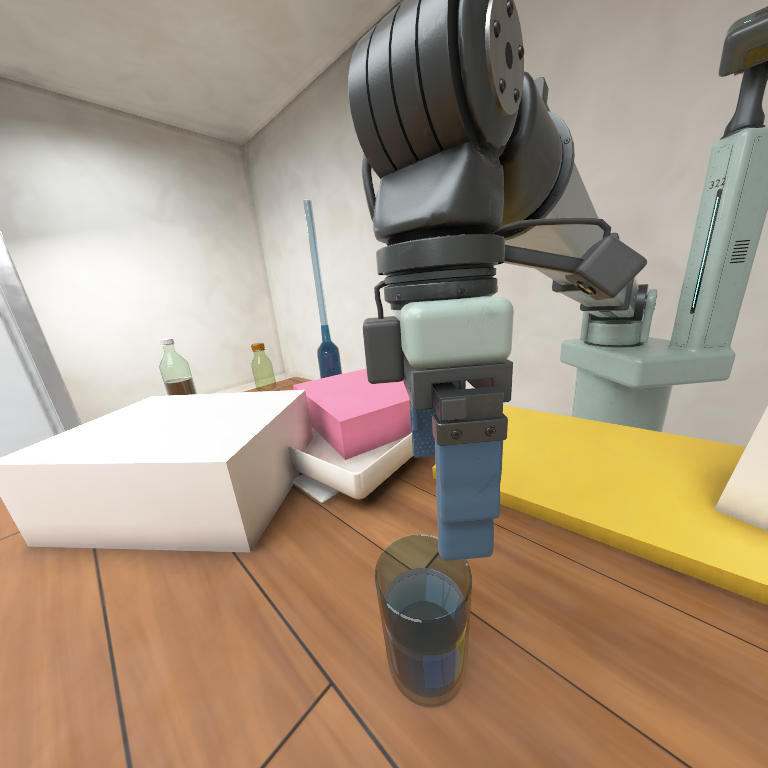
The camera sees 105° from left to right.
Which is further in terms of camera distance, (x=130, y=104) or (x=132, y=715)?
(x=130, y=104)

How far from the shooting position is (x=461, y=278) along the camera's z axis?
14.3 cm

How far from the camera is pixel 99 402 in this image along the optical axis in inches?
122.17

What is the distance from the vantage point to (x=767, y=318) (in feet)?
4.423

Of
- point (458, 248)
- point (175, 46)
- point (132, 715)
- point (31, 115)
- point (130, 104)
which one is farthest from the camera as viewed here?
point (130, 104)

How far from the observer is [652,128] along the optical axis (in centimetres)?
142.5

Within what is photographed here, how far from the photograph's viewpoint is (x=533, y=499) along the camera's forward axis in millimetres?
388

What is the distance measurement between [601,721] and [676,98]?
89.12 inches

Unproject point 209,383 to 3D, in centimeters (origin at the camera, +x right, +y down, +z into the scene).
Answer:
(-228.2, -0.7, 385.2)

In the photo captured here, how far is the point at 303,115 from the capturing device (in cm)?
291.6

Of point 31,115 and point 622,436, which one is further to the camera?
point 31,115

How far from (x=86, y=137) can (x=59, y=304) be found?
1588mm

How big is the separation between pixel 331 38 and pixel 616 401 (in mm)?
3260

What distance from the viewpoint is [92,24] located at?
2.022 m

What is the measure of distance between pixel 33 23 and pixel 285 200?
6.322ft

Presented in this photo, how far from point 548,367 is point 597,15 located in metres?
1.794

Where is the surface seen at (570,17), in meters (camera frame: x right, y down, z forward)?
(0.955, -1.877, 1.509)

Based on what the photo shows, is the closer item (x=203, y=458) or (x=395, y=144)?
(x=395, y=144)

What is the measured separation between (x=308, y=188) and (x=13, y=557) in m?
3.618

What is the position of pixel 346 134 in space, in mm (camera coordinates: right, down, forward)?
(-335, -2229, 2632)

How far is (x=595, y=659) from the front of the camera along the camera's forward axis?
239 mm

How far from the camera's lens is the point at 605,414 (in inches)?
39.04

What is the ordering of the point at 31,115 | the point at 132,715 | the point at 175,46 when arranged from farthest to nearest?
the point at 31,115 > the point at 175,46 > the point at 132,715
